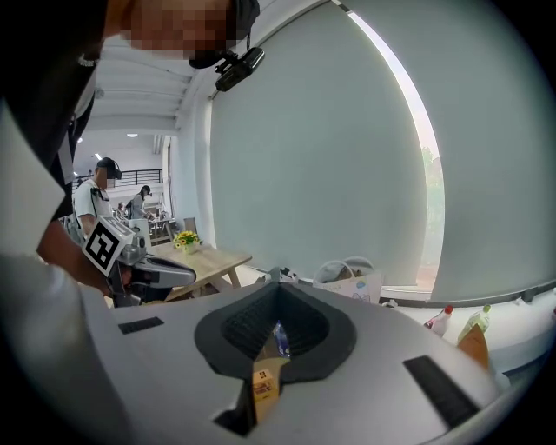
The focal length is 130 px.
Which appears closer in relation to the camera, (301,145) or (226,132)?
(301,145)

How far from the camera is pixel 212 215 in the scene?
1416mm

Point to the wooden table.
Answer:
[204, 262]

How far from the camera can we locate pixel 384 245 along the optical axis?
1.721 feet

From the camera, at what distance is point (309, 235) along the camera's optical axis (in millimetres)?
761

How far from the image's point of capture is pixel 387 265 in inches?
20.77

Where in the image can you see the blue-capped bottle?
(280, 342)

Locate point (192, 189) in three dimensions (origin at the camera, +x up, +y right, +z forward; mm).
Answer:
(359, -1050, 1399)

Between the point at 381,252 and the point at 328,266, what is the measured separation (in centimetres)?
29.5

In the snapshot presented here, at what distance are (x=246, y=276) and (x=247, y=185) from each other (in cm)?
78.0

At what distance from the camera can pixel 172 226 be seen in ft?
9.000

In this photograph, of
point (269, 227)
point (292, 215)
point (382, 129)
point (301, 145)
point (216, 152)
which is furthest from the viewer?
point (216, 152)

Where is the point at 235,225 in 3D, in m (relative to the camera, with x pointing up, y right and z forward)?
(-0.062, -0.406, 1.185)

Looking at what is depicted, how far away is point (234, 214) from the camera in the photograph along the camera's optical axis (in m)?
1.172

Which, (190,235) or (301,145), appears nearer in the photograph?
(301,145)

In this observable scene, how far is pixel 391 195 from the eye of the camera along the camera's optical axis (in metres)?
0.473

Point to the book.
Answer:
[262, 383]

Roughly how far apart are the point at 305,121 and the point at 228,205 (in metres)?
0.966

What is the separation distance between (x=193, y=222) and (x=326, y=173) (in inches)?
66.61

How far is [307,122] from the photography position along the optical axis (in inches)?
24.92
